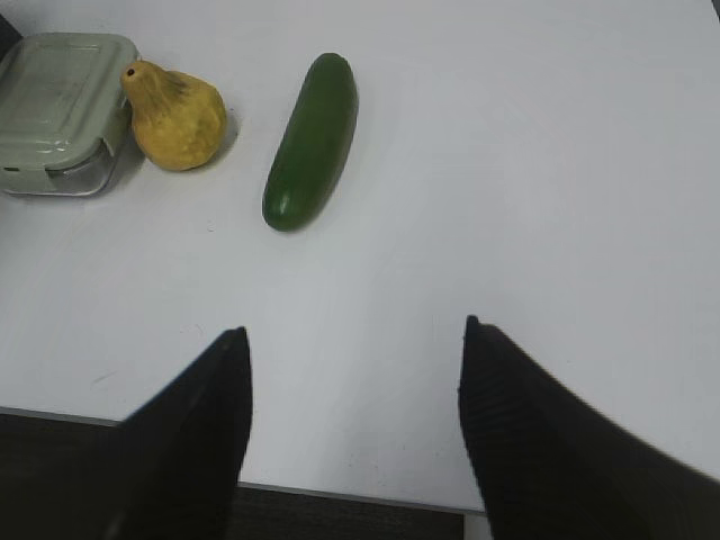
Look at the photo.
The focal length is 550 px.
The gripper should point straight at the lunch box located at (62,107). How far must it move in each in-plane direction in cm? Round it.
Slide 20 cm to the left and 0 cm up.

How much reach is still needed along the approach axis to get level with the lunch box in cm? Round it.
Approx. 30 cm.

